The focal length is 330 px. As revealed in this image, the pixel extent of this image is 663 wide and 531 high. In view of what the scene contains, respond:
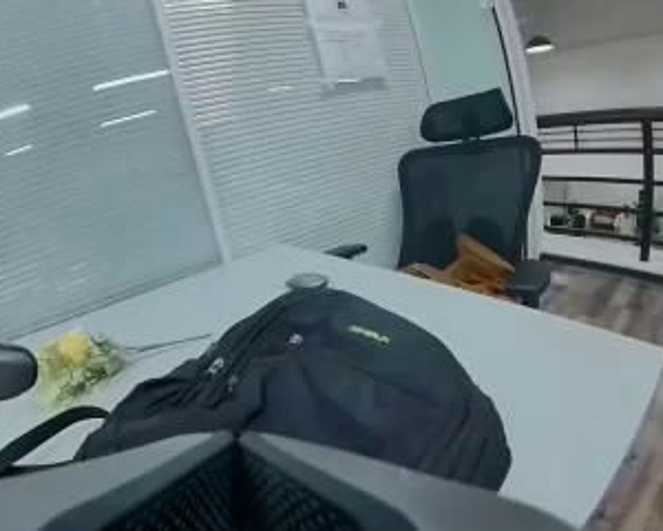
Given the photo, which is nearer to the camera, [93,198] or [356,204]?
[93,198]

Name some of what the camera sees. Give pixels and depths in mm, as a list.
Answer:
- backpack [343, 368]: 343 mm

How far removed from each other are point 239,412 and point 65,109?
946mm

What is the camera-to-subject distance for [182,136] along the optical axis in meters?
0.898

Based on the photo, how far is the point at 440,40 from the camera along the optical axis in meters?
1.537

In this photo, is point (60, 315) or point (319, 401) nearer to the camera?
point (319, 401)

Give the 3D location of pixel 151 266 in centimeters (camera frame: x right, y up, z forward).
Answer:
(-54.0, -0.2, 90.8)

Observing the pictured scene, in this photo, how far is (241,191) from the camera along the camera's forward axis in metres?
1.041

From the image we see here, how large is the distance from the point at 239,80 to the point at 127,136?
408mm

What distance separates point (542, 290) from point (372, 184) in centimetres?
80.6

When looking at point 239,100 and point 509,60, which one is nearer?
point 239,100

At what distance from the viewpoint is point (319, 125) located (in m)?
1.177

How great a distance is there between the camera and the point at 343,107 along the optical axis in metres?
1.228

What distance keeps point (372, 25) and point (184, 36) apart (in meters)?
0.780

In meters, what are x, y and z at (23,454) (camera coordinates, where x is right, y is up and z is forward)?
(-0.353, -0.235, 0.254)

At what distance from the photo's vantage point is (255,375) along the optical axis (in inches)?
13.81

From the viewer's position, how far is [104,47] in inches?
28.18

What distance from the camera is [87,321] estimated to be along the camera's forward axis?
2.347 feet
